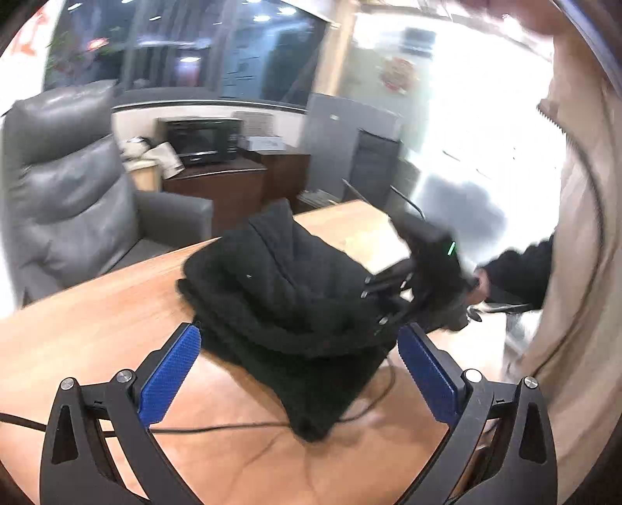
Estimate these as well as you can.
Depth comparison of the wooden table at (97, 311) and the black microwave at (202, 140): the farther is the black microwave.
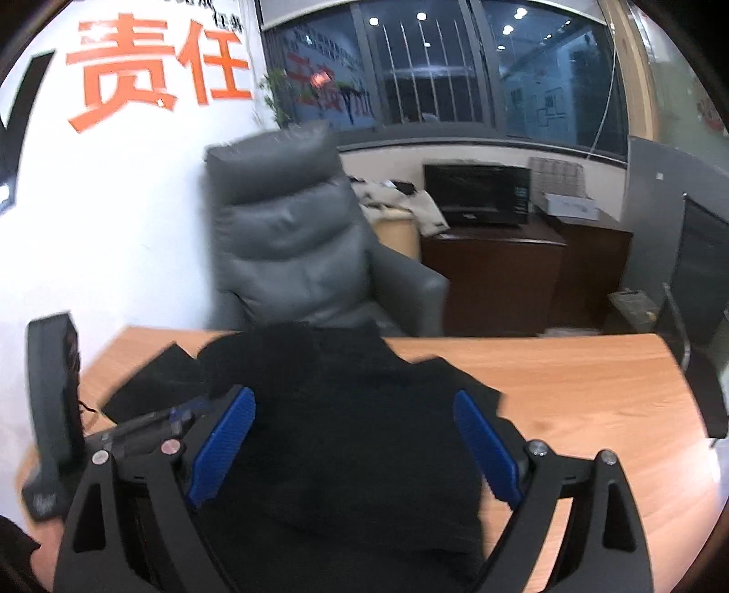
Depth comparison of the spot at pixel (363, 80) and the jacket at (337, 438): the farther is the spot at pixel (363, 80).
